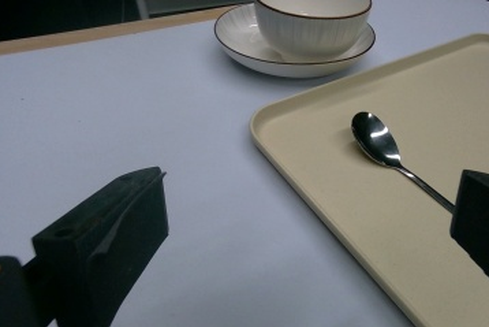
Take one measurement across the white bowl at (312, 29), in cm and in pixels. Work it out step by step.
True size ≈ 9.8 cm
Edge pixels: (260, 30), (361, 30)
Apparent size = 361 − 260 = 101 px
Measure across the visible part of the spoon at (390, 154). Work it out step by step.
True size ≈ 9.2 cm
Edge pixels: (353, 117), (440, 204)
Apparent size = √((440 − 353)² + (204 − 117)²) = 123 px
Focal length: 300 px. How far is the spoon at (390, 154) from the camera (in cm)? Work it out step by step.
Distance from the camera = focal length × true size / apparent size = 300 × 9.2 / 123 = 22.4 cm
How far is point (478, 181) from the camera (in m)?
0.08
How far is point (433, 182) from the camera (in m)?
0.22
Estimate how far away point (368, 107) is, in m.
0.28
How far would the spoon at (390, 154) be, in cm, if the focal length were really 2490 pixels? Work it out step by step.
Distance from the camera = focal length × true size / apparent size = 2490 × 9.2 / 123 = 186.2 cm
